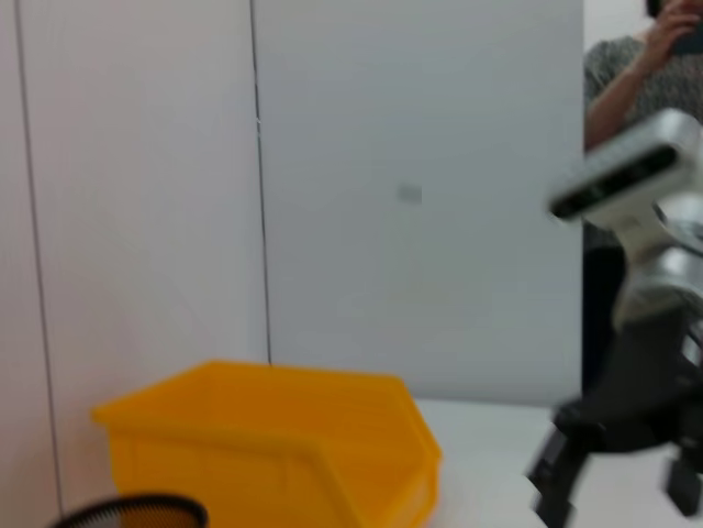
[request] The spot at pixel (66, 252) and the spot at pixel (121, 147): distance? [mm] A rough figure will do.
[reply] 119 mm
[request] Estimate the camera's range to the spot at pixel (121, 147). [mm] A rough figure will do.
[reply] 609 mm
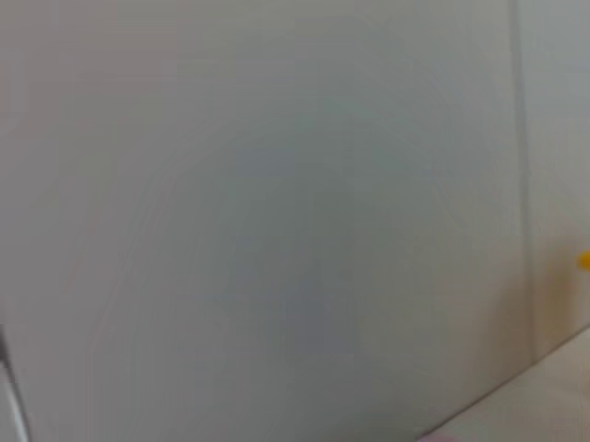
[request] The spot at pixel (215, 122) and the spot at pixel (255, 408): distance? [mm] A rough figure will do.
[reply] 179 mm
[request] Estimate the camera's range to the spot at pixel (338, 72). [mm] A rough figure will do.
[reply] 377 mm
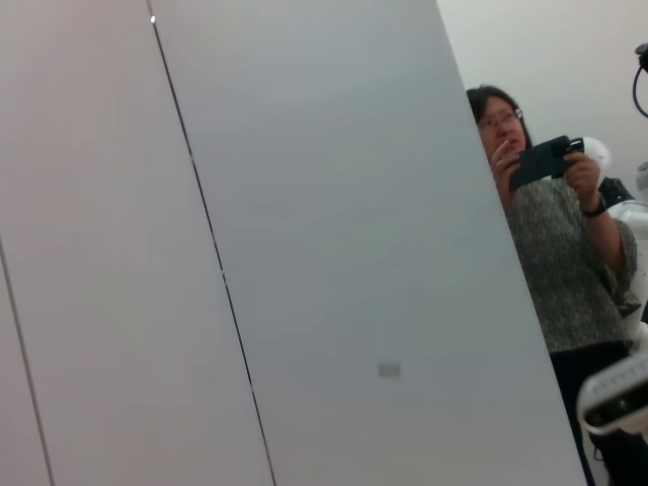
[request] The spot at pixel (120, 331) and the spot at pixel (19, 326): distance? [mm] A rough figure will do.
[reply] 130 mm
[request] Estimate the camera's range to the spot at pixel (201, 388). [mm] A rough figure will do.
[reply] 754 mm
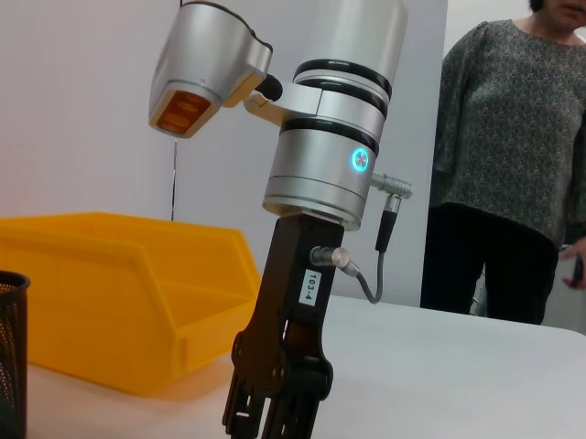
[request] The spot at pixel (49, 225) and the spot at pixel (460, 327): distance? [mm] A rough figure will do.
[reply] 476 mm
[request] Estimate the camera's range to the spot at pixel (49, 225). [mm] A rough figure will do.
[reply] 545 mm
